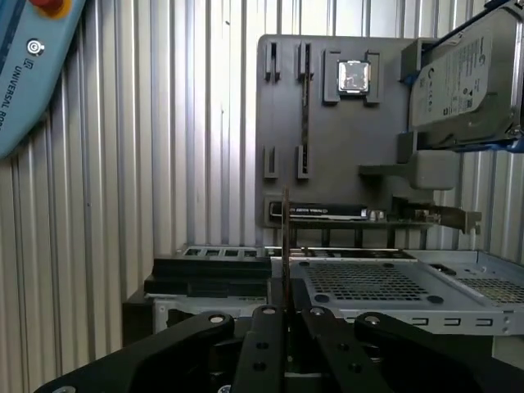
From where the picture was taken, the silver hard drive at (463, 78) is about 269 millimetres away.
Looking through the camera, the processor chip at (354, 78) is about 346 millimetres away.
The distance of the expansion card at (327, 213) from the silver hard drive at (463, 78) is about 160 millimetres.
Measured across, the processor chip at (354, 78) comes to 34 millimetres.
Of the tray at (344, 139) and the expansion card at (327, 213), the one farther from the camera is the tray.
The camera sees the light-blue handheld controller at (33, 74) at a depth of 322 millimetres.
